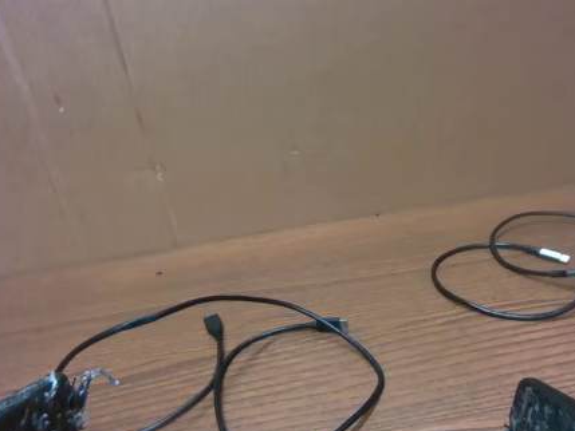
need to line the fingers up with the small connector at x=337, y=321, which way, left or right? right
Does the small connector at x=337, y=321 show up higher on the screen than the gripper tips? yes
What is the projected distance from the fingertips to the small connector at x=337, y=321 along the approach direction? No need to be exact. 27 cm
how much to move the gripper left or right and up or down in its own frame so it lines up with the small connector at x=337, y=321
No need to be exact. 3 cm to the right, 17 cm down
